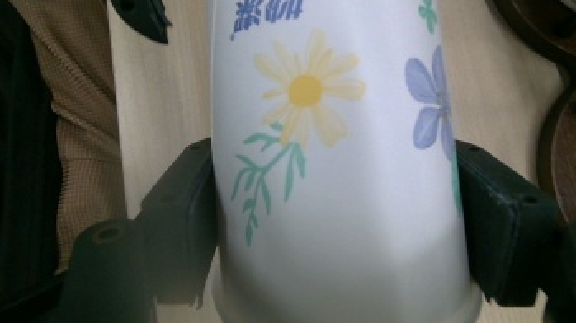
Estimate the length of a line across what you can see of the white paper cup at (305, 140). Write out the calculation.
Actual span ≈ 4.3 cm
Opposite edges: (211, 143), (452, 137)
Span in the image = √((452 - 211)² + (143 - 137)²) = 241 px
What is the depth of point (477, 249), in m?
0.070
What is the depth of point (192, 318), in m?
0.153
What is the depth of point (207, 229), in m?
0.068
